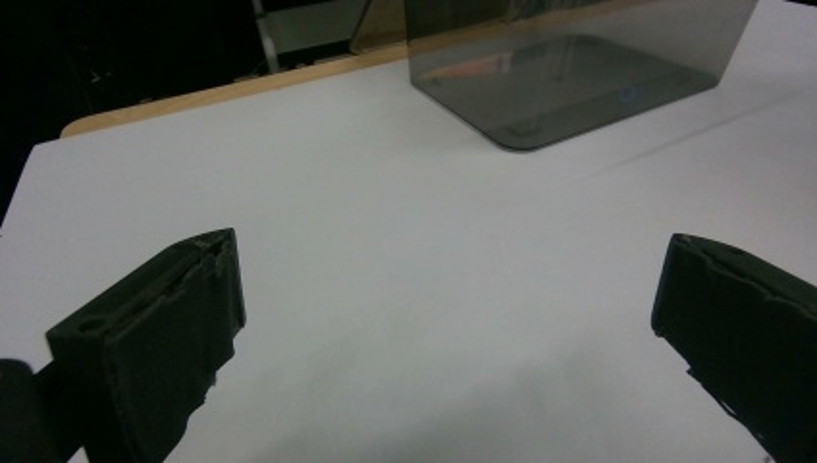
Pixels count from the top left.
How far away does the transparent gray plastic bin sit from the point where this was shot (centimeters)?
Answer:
Roughly 25.3cm.
